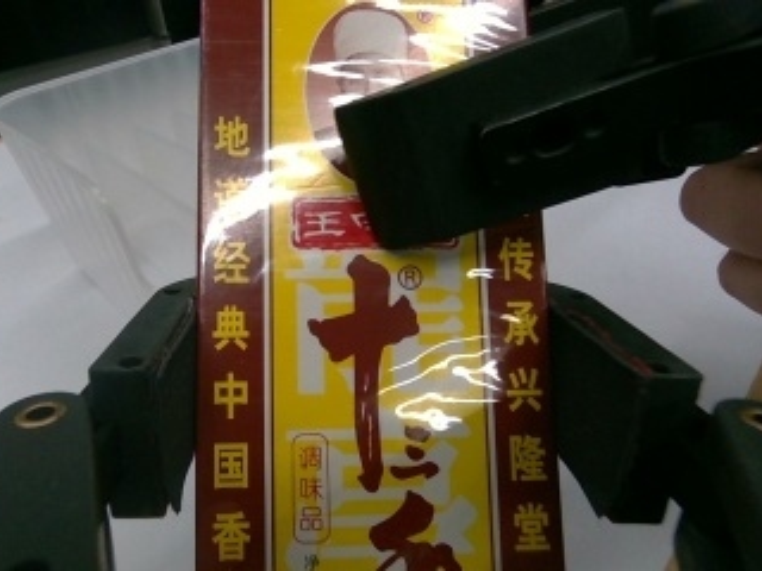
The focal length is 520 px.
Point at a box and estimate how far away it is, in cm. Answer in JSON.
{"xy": [377, 467], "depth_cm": 7.8}
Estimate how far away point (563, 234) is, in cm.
29.6
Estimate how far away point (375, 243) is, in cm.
8.1
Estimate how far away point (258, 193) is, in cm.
8.2
